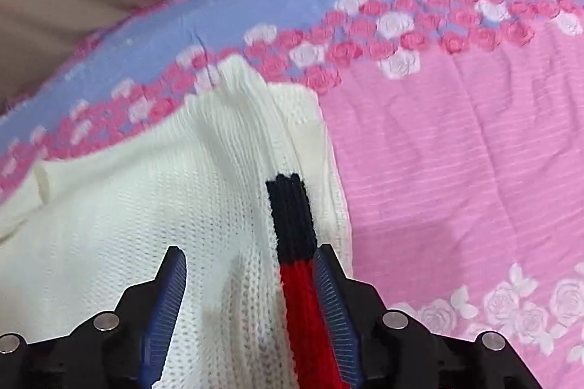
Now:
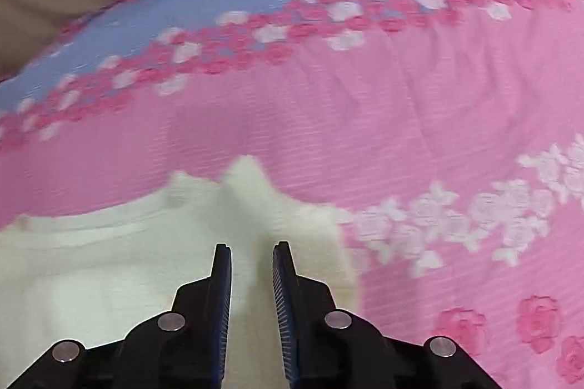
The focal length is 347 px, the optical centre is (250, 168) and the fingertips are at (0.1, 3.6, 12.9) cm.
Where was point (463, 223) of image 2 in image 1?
[541, 319]
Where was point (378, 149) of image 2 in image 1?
[450, 218]
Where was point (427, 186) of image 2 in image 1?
[506, 272]
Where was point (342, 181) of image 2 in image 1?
[404, 267]
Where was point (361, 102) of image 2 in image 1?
[425, 153]
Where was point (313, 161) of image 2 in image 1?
[370, 237]
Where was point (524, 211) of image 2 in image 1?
out of view
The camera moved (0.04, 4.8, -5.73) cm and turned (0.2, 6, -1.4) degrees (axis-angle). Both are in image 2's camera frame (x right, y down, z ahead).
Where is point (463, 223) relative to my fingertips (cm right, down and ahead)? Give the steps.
In image 1: (541, 319)
Lens distortion: too large to triangulate
Depth ≈ 19.4 cm
Right of the camera ≈ 14.0 cm
Down from the camera ≈ 3.7 cm
From the fingertips = (right, down, depth) - fingertips = (14.0, 3.7, 19.4) - (0.1, 3.6, 12.9) = (13.9, 0.1, 6.5) cm
Between the fingers? no
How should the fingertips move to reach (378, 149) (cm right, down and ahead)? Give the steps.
In image 1: (450, 218)
Lens distortion: too large to triangulate
Depth ≈ 24.6 cm
Right of the camera ≈ 9.6 cm
Down from the camera ≈ -1.4 cm
From the fingertips = (right, down, depth) - fingertips = (9.6, -1.4, 24.6) - (0.1, 3.6, 12.9) = (9.5, -5.0, 11.7) cm
Between the fingers? no
